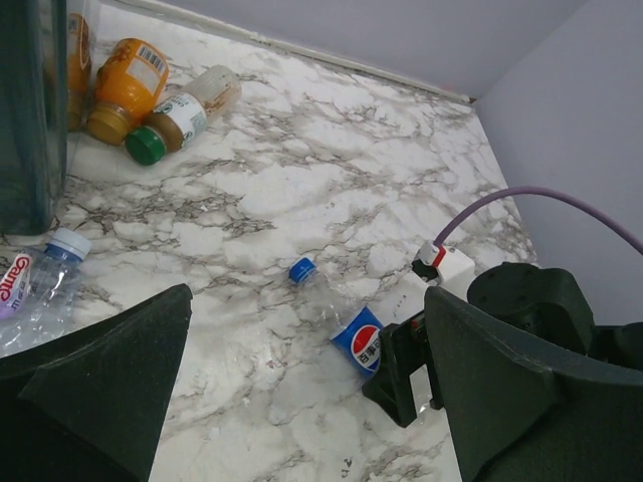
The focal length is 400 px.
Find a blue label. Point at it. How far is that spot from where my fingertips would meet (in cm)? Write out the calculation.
Where the fingertips would meet: pixel (306, 295), depth ~ 14.9 cm
Blue label: pixel (358, 340), depth ~ 43.6 cm
Forward = object depth - fingertip depth = 43.6 - 14.9 = 28.7 cm
Right of the fingertips ~ 4.4 cm
Down from the fingertips ~ 8.6 cm
Straight-line distance = sqrt(forward**2 + right**2 + down**2) = sqrt(28.7**2 + 4.4**2 + 8.6**2) = 30.3 cm
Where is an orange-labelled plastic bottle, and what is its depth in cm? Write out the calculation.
Pixel: (131, 80)
Opposite edges: (94, 136), (153, 47)
Size in the image = sqrt((153 - 94)**2 + (136 - 47)**2) = 107 px
Physical size ~ 12.4 cm
Distance from the camera = focal length * physical size / size in the image = 400 * 12.4 / 107 = 46.4 cm
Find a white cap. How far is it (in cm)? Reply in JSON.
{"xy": [67, 240], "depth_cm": 34.4}
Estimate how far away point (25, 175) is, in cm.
27.4
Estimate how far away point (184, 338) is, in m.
0.14
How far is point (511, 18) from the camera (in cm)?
73.8
